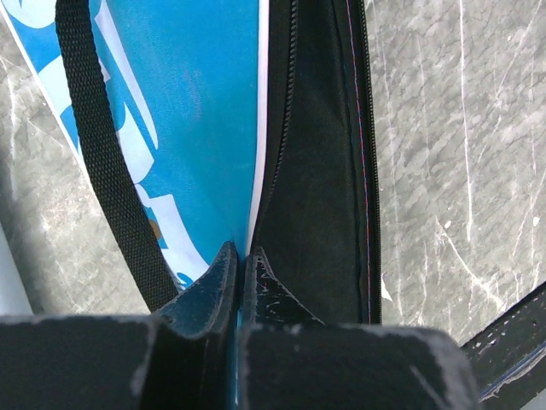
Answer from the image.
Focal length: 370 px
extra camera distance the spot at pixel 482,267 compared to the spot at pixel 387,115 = 6.3 cm.
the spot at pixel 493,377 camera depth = 41.3 cm.
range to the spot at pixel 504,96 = 33.9 cm.
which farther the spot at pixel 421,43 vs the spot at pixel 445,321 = The spot at pixel 445,321.
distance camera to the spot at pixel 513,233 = 37.6 cm.
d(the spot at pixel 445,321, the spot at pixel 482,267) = 6.6 cm.
